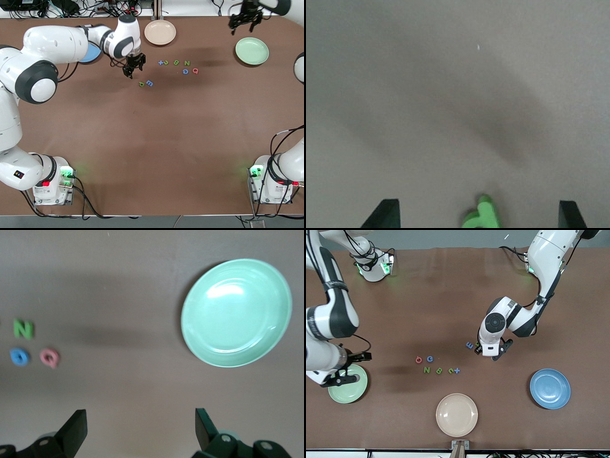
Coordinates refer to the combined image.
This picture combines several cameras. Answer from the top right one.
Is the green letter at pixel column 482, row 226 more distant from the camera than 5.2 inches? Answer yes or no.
yes
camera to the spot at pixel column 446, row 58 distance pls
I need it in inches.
7.7
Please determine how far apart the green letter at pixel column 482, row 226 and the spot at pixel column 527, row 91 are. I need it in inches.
3.3
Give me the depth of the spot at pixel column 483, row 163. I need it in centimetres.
21.0
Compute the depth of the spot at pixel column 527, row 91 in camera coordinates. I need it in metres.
0.193
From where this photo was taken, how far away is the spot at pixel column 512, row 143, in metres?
0.203
